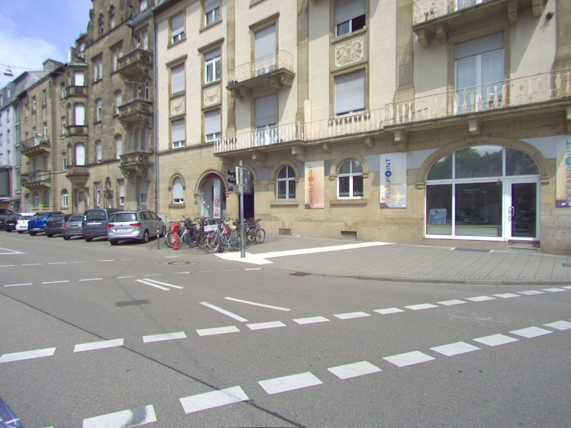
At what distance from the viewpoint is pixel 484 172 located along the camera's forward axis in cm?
1324

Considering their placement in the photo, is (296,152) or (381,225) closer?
(381,225)

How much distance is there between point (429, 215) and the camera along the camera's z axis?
14503 mm

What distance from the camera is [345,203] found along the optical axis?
16190 mm

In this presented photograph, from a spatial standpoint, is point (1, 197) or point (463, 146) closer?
point (463, 146)

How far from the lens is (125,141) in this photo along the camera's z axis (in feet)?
91.4

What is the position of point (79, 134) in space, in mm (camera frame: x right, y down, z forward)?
(-19053, -7091, 31888)

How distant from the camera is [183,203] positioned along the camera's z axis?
23734 mm

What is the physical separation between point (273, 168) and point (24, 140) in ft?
133

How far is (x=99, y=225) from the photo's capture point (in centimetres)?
1858

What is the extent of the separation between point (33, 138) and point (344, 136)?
40389 mm

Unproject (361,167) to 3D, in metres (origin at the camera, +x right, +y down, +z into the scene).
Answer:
(3.36, -2.02, 16.06)

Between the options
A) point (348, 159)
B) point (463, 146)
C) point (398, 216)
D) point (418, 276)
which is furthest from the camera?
point (348, 159)

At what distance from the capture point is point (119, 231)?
54.7 feet

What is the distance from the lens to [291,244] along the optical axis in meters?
15.4

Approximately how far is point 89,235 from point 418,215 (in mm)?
16426

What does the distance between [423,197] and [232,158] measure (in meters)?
10.8

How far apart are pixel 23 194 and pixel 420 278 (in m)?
50.1

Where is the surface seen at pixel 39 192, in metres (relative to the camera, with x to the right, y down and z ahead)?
(-27.65, -2.37, 38.57)

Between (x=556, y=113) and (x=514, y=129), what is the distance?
3.77 ft

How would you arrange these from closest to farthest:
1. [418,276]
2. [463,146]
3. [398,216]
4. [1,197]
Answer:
[418,276] → [463,146] → [398,216] → [1,197]

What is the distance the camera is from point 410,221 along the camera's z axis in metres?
14.6

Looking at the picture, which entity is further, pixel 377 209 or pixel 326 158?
pixel 326 158
